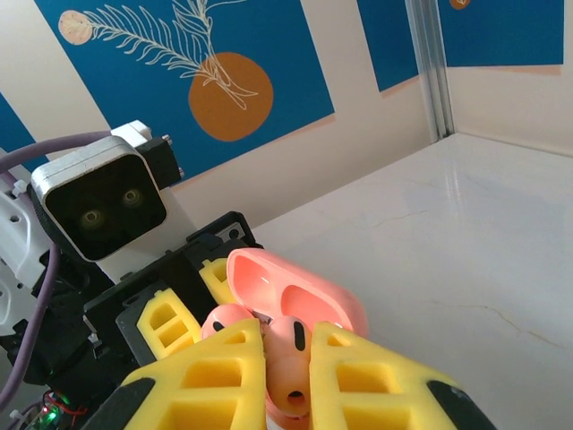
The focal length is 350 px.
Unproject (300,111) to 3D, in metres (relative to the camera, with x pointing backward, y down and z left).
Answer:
(-0.711, -0.209, -0.032)

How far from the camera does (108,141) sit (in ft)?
0.49

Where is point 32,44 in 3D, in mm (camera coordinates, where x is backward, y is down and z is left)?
(-553, -271, 400)

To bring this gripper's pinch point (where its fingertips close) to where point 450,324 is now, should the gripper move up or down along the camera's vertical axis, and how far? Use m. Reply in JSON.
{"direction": "down", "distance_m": 0.078}

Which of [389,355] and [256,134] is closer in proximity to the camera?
[389,355]

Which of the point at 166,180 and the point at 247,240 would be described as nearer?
the point at 166,180

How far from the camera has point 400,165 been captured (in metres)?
0.71

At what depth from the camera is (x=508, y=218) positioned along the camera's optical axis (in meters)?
0.46

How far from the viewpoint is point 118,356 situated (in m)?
0.17

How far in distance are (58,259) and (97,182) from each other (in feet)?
0.54

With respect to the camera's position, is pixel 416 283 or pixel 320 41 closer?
pixel 416 283

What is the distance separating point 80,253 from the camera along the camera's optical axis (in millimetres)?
147

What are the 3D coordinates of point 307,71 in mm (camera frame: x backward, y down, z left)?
(-685, -281, -44)

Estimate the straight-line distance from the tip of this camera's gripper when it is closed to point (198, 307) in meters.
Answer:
0.09

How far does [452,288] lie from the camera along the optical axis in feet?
1.30

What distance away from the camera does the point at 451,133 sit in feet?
2.62

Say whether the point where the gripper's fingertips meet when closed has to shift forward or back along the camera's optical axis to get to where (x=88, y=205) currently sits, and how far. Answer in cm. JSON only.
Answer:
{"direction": "forward", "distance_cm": 4.6}

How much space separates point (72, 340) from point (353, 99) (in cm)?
63.8

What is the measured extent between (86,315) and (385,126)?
2.404 feet

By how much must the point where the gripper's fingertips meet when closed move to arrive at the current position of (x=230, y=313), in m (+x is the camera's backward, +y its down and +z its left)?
(-0.020, -0.002, 0.019)

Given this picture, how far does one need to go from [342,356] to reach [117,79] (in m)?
0.66

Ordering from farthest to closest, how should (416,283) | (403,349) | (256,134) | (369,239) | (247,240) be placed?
(256,134) > (369,239) > (416,283) > (403,349) > (247,240)

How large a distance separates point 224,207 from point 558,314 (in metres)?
0.57

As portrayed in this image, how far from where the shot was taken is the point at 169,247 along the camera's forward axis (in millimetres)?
192

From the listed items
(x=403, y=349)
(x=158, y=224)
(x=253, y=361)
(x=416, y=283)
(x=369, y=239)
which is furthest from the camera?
(x=369, y=239)

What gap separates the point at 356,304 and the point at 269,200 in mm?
672

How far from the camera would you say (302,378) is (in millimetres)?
80
